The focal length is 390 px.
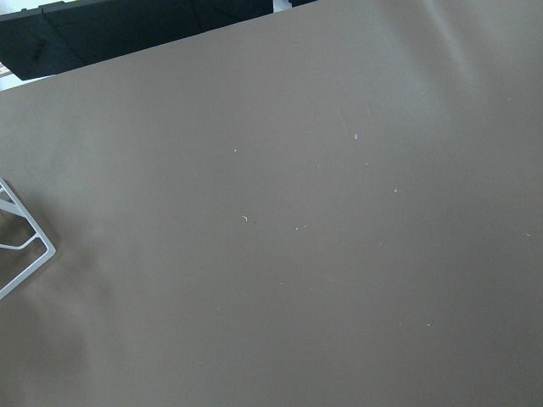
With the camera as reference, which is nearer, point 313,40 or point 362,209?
point 362,209

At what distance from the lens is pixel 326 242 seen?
0.445 metres

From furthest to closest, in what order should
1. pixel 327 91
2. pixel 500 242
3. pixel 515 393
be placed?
pixel 327 91 > pixel 500 242 > pixel 515 393

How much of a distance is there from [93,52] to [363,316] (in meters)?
0.511

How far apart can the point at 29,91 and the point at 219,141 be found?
0.269m

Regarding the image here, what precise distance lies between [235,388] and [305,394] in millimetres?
72

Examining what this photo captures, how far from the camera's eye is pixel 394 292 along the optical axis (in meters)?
0.426

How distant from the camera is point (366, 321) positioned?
1.377ft

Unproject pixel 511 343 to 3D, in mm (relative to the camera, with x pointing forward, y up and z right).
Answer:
(405, -142, 247)

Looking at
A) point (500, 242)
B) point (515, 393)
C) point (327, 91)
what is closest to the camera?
point (515, 393)

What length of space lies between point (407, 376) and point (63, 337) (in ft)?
1.219

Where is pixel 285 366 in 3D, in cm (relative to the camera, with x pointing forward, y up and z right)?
(41.3, -16.8, 1.4)

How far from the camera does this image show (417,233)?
0.441 m

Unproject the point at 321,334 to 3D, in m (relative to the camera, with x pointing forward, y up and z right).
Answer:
(0.419, -0.137, 0.052)

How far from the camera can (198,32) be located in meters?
0.562

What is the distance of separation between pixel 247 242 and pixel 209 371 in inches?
5.60

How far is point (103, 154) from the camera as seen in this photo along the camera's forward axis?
49.0 cm

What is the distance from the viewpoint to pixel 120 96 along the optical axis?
1.675ft

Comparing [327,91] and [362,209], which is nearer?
[362,209]

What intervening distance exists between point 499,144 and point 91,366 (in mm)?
524

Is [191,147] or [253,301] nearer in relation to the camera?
[253,301]

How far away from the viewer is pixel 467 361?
403mm

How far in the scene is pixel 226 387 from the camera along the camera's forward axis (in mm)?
411
